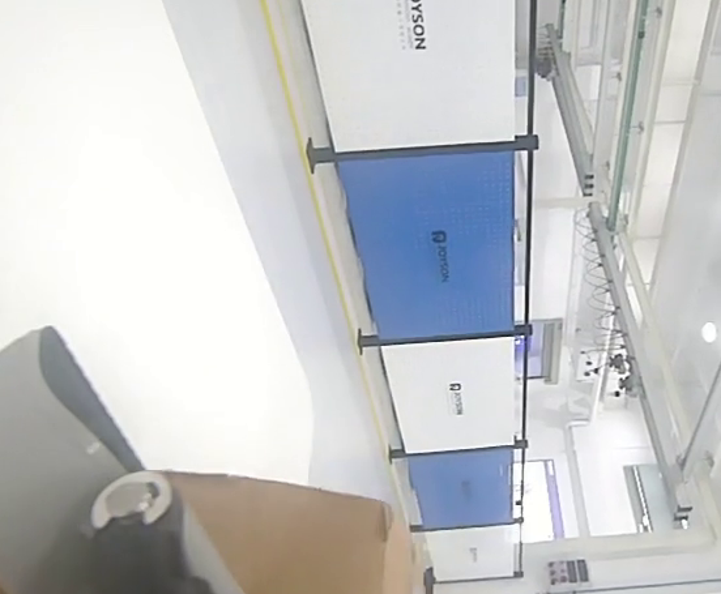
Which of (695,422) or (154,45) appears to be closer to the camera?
(154,45)

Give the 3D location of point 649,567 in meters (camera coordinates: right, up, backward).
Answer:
(2.988, -2.847, -5.967)

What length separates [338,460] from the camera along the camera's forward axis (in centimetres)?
372.7

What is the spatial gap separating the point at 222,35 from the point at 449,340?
96.70 inches

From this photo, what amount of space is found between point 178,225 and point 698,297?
711.2 cm

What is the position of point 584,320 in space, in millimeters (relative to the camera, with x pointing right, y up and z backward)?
(2387, -242, -6453)

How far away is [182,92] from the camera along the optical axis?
428 millimetres

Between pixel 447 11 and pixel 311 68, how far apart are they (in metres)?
0.727

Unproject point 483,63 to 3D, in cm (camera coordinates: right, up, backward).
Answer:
(57.7, 110.4, -295.3)

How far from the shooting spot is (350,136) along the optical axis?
3.353 m

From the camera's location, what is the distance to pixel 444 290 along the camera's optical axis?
3.987 metres

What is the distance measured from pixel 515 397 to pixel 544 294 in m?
2.092

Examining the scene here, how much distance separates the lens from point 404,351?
4417 millimetres

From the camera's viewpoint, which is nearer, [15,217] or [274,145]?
[15,217]

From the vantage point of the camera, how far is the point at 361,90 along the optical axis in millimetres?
3173

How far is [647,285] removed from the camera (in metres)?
6.729

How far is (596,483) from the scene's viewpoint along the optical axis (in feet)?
21.938

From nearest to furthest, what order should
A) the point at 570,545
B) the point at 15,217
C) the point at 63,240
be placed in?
the point at 15,217, the point at 63,240, the point at 570,545

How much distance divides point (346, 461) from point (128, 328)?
12.144 feet

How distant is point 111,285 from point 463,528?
246.04 inches

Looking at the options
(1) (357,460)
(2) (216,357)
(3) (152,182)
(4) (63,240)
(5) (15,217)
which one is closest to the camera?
(5) (15,217)

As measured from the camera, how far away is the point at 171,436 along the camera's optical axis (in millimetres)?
374

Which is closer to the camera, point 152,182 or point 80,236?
point 80,236
